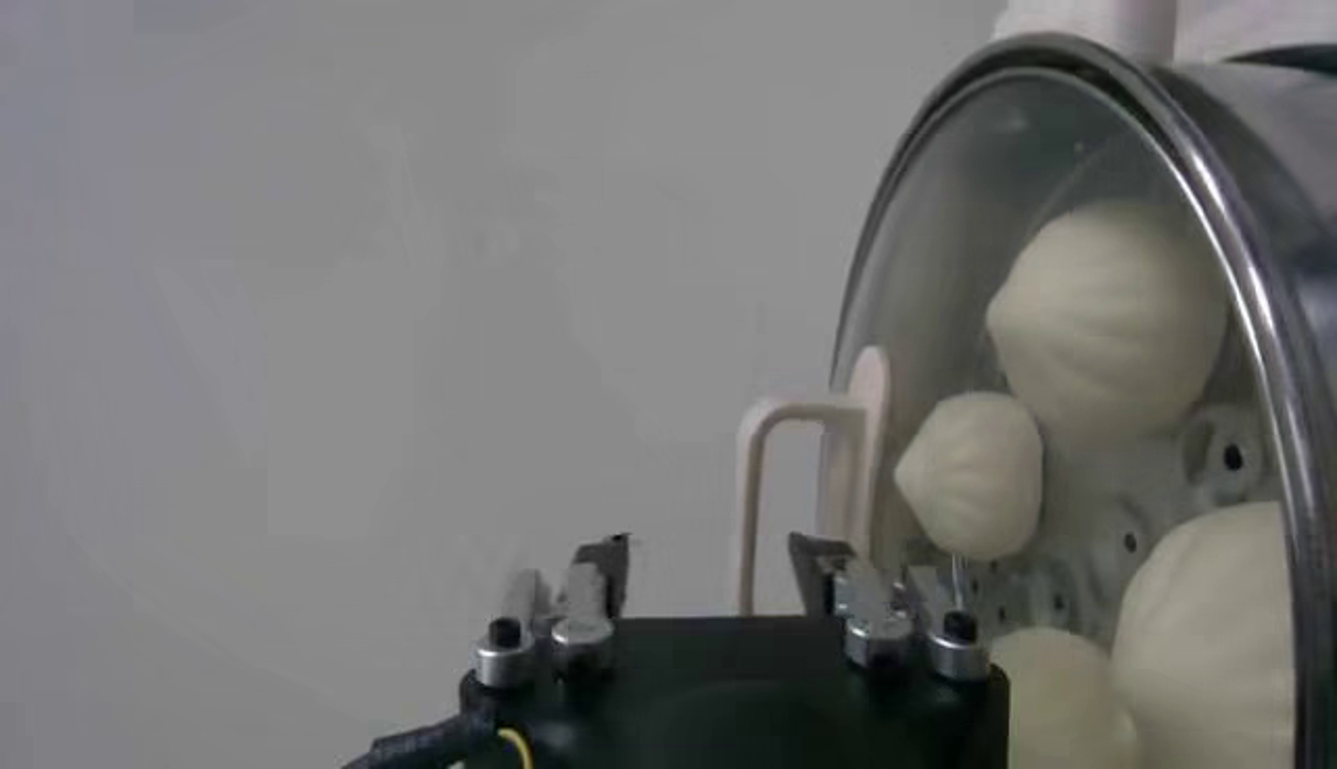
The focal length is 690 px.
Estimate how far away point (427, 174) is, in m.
0.515
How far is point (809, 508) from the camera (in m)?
0.540
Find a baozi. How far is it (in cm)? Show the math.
Location: (968, 469)
Opposite edges: (968, 393), (968, 556)
Size in pixels = 556 - 393 = 163 px
Actual size ≈ 7.1 cm
Distance from the camera = focal length · actual size / size in pixels = 690 · 7.1 / 163 = 30.1 cm
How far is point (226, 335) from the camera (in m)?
0.518
